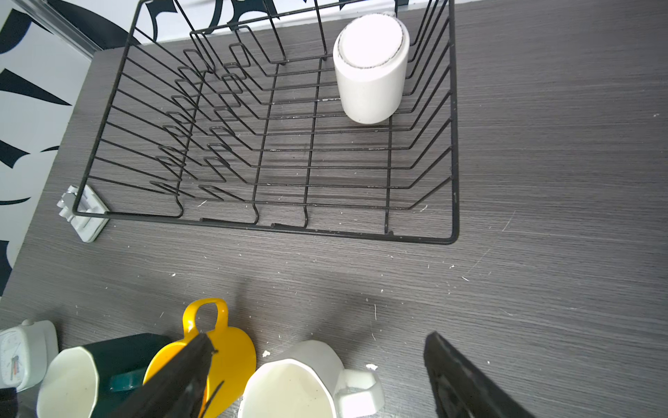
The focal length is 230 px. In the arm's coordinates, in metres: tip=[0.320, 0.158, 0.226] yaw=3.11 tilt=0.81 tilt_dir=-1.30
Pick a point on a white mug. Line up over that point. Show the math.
White mug: pixel (372, 44)
Where the gripper would land: (368, 305)
Error right in the image ≈ 0.032 m
Error up in the image ≈ 0.254 m
Image right, in the arm's axes = (cos(yaw), sin(yaw)) = (cos(3.11), sin(3.11)) = (-1.000, 0.032)
Image up, in the arm's axes = (-sin(yaw), cos(yaw)) = (-0.032, -1.000)
Move = error right × image right + error up × image up = 0.032 × (-1.000, 0.032) + 0.254 × (-0.032, -1.000) = (-0.040, -0.253) m
Goal = tip + move = (0.320, 0.158) + (-0.040, -0.253) = (0.280, -0.095) m
Length of the move = √((-0.040)² + (-0.253)²) = 0.256 m
Lined up to begin with (within 0.02 m)? 0.256 ≥ 0.02, so no
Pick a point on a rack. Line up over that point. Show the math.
Rack: pixel (270, 157)
Where the gripper would land: (368, 305)
Error right in the image ≈ -0.142 m
Error up in the image ≈ 0.209 m
Image right, in the arm's axes = (cos(yaw), sin(yaw)) = (cos(3.11), sin(3.11)) = (-1.000, 0.032)
Image up, in the arm's axes = (-sin(yaw), cos(yaw)) = (-0.032, -1.000)
Move = error right × image right + error up × image up = -0.142 × (-1.000, 0.032) + 0.209 × (-0.032, -1.000) = (0.135, -0.214) m
Goal = tip + move = (0.320, 0.158) + (0.135, -0.214) = (0.455, -0.056) m
Length of the move = √(0.135² + (-0.214)²) = 0.253 m
Lined up to begin with (within 0.02 m)? 0.253 ≥ 0.02, so no
